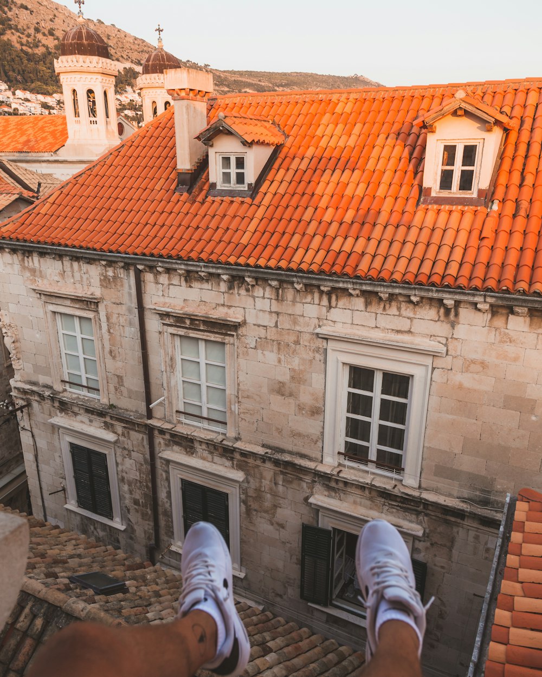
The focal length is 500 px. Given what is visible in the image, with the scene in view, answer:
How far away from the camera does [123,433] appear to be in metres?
10.4

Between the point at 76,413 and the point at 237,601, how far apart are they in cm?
518

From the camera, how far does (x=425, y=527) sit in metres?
7.74

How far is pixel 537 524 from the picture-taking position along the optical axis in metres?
5.32

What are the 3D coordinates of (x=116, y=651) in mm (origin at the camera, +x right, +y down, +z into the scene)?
(-670, 1354, 2143)

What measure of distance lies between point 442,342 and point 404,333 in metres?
0.52

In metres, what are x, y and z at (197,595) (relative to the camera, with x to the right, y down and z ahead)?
(-0.48, 1.67, 3.21)

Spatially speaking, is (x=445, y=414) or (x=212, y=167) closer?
(x=445, y=414)

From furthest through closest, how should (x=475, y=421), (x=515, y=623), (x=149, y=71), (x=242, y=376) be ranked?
1. (x=149, y=71)
2. (x=242, y=376)
3. (x=475, y=421)
4. (x=515, y=623)

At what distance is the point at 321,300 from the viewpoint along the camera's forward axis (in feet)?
24.8

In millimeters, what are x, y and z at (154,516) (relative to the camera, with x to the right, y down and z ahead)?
(-2460, 3750, 10430)

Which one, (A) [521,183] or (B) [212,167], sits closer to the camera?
(A) [521,183]

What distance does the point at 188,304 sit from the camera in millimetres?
8766

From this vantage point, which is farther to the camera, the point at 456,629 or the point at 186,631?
the point at 456,629

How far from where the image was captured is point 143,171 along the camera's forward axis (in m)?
10.5

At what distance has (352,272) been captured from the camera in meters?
6.91

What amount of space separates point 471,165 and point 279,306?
11.7 ft

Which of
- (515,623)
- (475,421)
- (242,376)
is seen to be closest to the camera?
(515,623)

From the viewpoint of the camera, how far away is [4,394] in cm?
1639

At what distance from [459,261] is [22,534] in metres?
5.91

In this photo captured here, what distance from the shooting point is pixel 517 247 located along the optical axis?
6.47 metres

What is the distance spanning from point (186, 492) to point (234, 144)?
6.76 meters

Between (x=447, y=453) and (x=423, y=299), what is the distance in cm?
234
